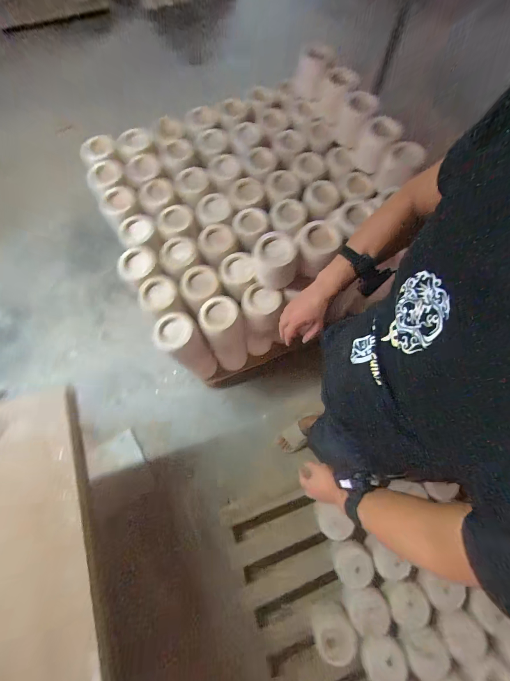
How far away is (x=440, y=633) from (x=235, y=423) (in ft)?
3.155

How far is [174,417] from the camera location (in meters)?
1.310

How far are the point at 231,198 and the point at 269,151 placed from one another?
0.734 ft

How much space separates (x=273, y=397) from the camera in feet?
4.321

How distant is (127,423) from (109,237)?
0.870m

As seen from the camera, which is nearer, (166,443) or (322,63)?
(322,63)

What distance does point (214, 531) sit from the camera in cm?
112.0

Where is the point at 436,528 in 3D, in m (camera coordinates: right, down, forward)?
(0.241, 0.249, 0.373)

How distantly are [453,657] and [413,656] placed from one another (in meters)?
0.118

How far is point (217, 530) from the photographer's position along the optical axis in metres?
1.123

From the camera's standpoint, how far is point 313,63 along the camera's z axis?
34.60 inches

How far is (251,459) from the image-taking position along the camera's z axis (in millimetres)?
1250

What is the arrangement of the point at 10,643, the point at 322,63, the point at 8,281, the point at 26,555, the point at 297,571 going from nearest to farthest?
the point at 10,643, the point at 26,555, the point at 322,63, the point at 297,571, the point at 8,281

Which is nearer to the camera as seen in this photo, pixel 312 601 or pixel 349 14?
pixel 349 14

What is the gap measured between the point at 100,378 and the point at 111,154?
0.908 meters

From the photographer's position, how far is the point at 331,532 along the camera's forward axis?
1002 mm

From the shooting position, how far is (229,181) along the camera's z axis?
981 millimetres

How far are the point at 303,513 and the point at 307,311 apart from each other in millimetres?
953

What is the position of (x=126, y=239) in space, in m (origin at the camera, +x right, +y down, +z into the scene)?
(-0.431, -0.340, 0.945)

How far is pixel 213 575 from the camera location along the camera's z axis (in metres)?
1.036

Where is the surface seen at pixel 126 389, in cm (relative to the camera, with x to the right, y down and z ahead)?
(-60.3, 22.8, 131.7)

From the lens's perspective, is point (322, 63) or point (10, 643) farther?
point (322, 63)

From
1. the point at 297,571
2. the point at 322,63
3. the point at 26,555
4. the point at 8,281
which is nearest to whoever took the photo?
the point at 26,555
